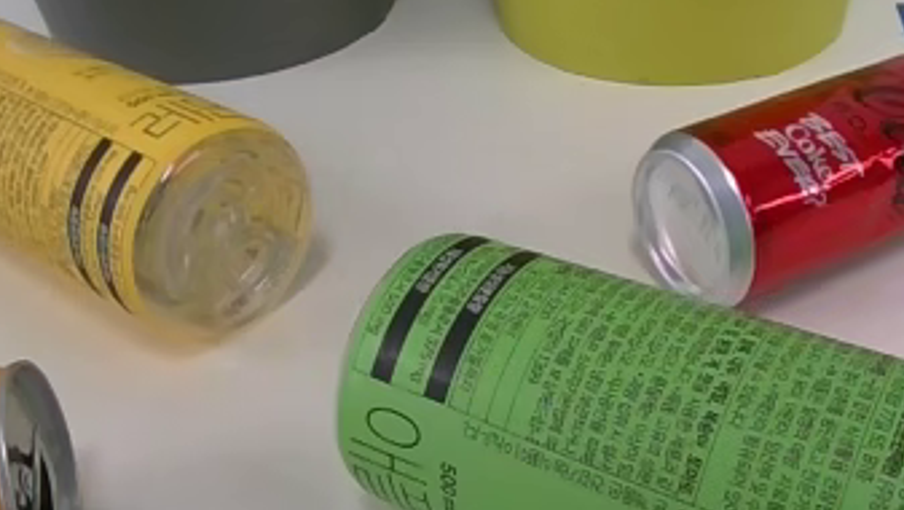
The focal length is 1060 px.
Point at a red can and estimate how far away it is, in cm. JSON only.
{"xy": [819, 173], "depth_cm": 28.7}
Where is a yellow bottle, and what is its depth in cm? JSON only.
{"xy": [92, 194], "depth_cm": 27.0}
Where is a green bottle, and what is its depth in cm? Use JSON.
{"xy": [752, 465], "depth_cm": 18.3}
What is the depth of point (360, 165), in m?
0.380
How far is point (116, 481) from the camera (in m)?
0.260
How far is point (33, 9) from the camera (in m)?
0.503
